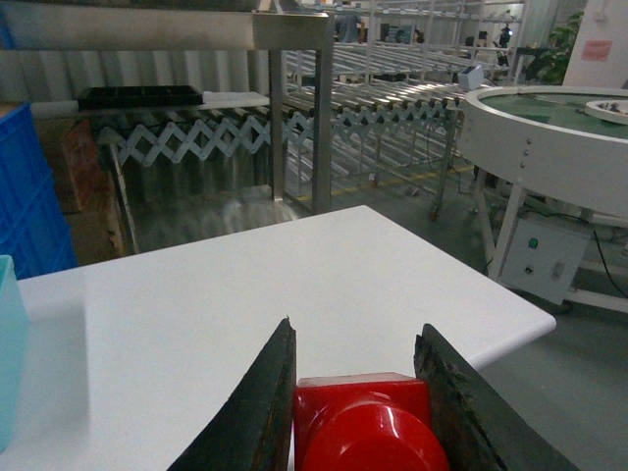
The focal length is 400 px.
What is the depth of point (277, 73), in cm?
140.6
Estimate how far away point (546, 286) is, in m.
1.584
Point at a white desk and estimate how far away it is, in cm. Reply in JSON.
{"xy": [245, 294], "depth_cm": 62.2}
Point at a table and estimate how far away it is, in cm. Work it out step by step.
Location: (196, 325)
Opposite edges: (20, 391), (499, 286)
Size in the image = √((499 - 20)² + (391 - 286)²) = 490 px
Real size ≈ 67.1 cm
Distance from the camera = focal length · real size / size in the image = 400 · 67.1 / 490 = 54.8 cm
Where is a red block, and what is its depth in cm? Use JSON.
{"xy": [365, 427], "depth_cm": 7.0}
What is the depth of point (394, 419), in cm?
7.2
